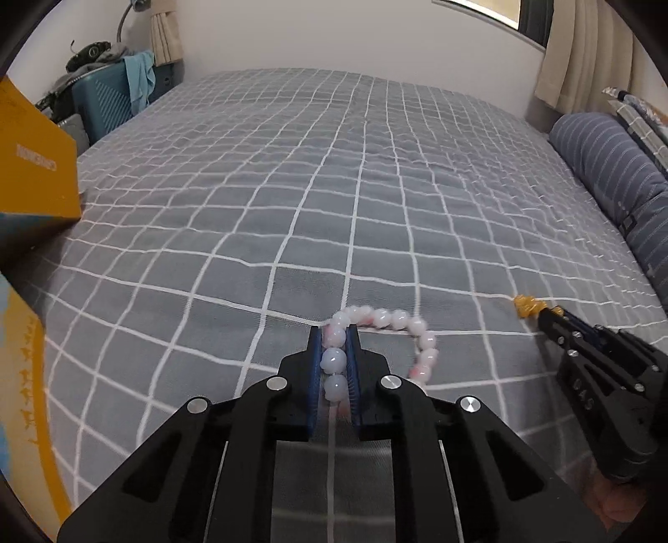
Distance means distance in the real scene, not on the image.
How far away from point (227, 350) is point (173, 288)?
0.214 feet

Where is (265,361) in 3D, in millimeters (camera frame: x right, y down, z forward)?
(-36, 46, 128)

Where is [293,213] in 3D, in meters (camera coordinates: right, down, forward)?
(-0.034, -0.055, 0.222)

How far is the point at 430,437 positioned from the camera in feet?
0.168

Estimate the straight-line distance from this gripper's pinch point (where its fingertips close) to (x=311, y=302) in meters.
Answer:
0.035

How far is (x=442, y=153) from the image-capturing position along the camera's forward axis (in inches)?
15.24

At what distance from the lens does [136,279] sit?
0.154 meters

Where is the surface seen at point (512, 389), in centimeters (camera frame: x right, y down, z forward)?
(11.2, 7.2, 12.0)

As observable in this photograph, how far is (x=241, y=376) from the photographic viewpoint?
12.0 centimetres

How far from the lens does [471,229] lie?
23.7 centimetres

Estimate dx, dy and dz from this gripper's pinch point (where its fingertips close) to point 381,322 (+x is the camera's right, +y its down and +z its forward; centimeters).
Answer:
(2.9, -0.6, 1.8)

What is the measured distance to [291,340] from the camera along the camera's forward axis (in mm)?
138

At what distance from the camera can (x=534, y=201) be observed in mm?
328

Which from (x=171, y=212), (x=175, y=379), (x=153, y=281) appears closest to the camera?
(x=175, y=379)

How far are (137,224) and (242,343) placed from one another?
18.7 centimetres

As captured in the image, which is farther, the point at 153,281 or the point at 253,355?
the point at 153,281

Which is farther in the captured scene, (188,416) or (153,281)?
(153,281)

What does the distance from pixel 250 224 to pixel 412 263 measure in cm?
13.7

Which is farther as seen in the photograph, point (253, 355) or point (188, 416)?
point (253, 355)

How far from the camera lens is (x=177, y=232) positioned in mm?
197

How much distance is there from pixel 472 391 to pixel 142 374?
19.0cm

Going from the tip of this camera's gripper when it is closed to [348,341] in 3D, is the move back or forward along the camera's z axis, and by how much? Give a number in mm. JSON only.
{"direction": "back", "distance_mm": 18}

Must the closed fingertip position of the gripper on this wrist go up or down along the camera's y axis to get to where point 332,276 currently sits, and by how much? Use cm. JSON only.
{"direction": "up", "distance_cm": 3.3}

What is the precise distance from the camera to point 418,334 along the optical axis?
0.147 metres

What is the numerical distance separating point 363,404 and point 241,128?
0.499m

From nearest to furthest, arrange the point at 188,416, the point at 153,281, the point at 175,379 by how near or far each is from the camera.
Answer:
the point at 188,416, the point at 175,379, the point at 153,281

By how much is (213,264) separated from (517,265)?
0.892ft
